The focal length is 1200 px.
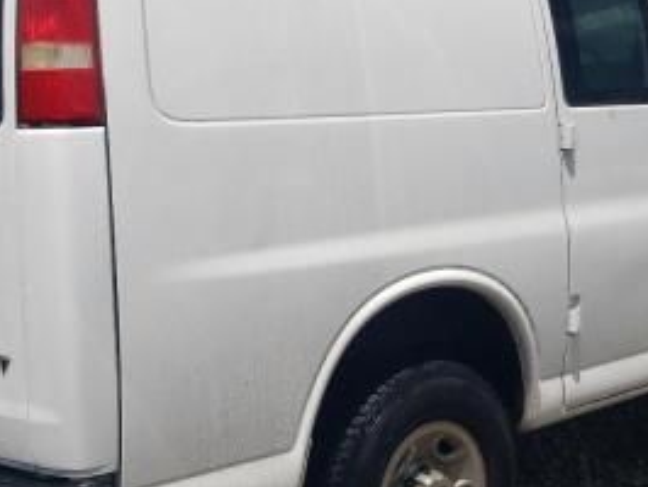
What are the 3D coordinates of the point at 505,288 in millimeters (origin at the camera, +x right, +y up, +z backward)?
(563, -140, -3691)

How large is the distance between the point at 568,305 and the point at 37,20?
6.45ft

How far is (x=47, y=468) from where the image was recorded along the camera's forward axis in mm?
2882

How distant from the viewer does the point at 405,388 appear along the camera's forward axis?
347cm

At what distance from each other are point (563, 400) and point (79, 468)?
178cm

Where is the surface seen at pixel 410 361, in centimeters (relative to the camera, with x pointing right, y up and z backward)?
(26, -36, -363)

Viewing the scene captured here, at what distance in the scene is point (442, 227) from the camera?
11.6 ft

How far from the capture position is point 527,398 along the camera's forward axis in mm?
3881

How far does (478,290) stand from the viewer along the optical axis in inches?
142

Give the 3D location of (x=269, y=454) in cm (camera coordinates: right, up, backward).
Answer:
(-14, -56, -319)

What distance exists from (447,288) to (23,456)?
1.32 metres

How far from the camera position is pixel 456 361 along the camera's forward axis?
148 inches

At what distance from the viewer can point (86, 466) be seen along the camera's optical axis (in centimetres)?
286

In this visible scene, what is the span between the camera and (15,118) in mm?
2854

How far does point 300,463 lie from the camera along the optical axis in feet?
10.7
